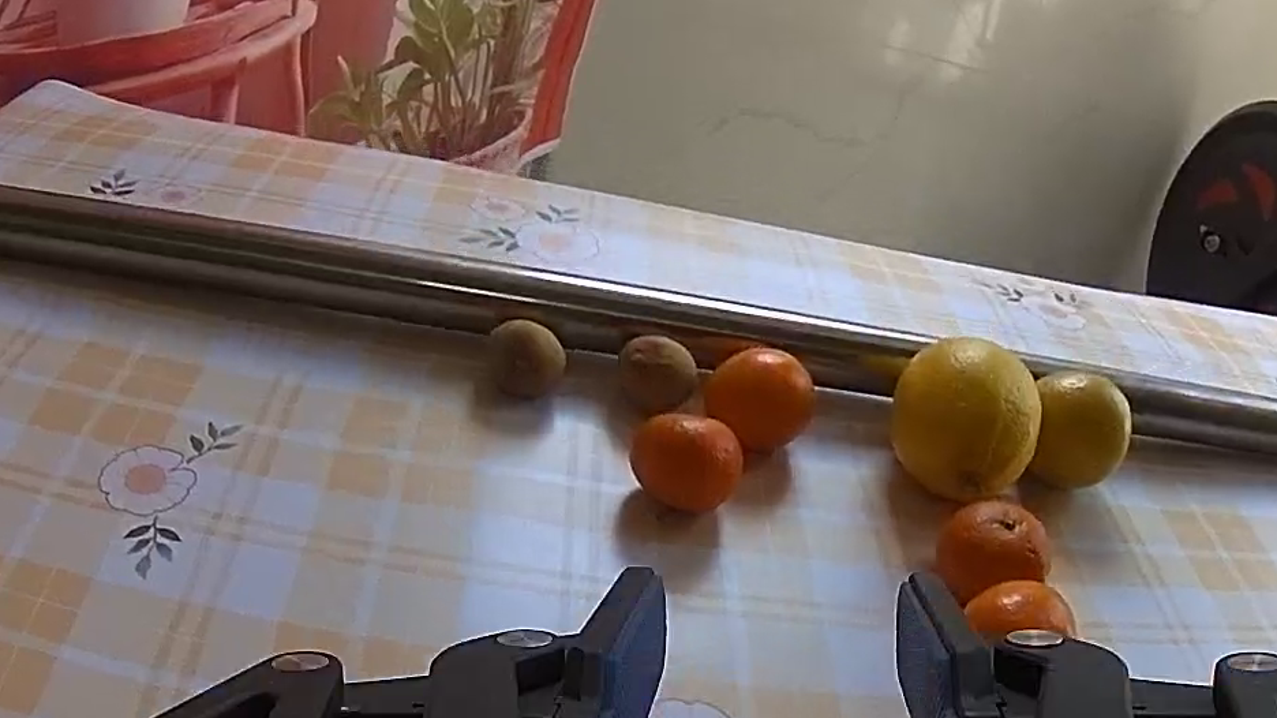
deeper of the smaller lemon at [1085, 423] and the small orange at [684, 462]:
The smaller lemon
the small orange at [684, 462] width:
3 cm
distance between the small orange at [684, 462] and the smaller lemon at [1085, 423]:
16 cm
